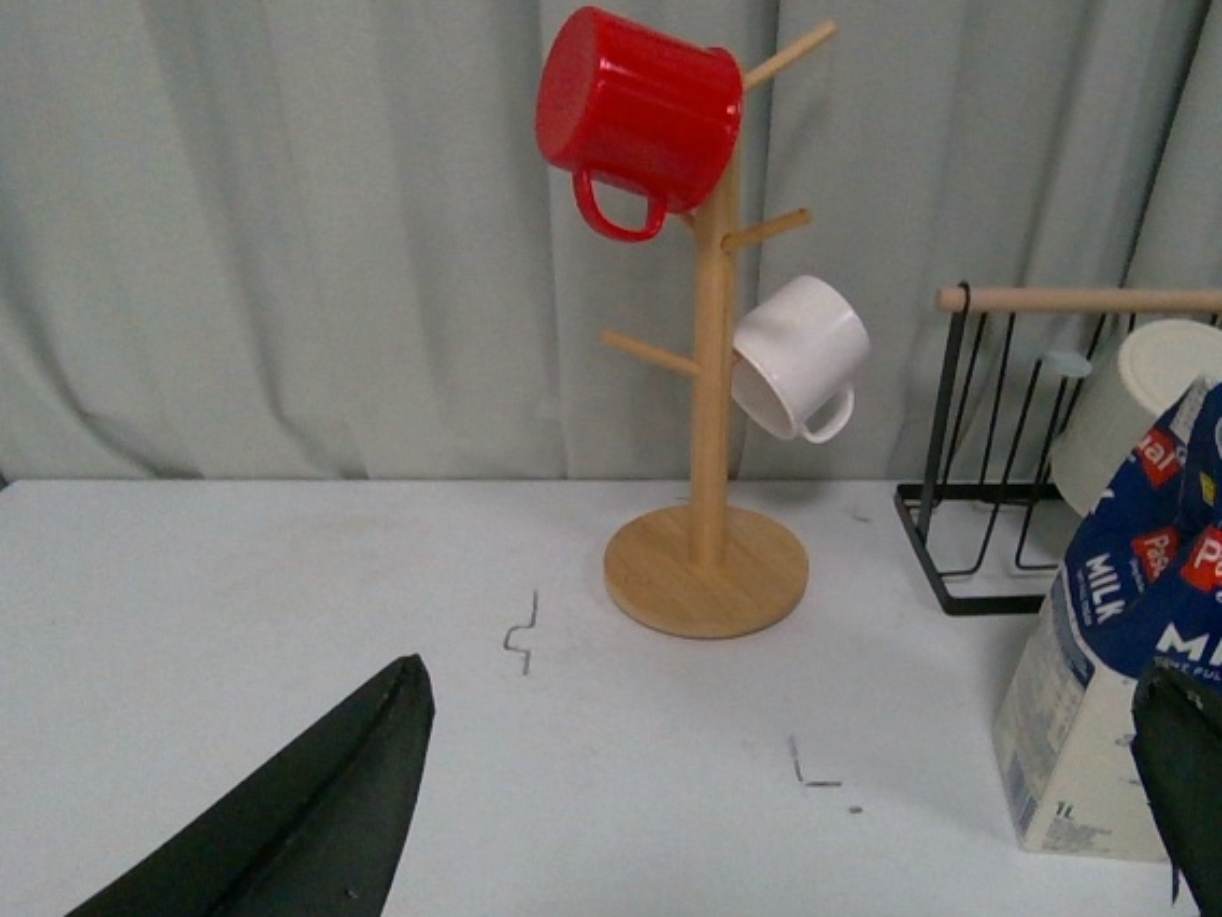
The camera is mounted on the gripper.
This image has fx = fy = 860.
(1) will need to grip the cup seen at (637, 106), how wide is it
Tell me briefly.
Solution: Roughly 8.5 centimetres.
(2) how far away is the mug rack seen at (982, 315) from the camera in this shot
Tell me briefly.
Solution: The mug rack seen at (982, 315) sits about 50.7 centimetres away.
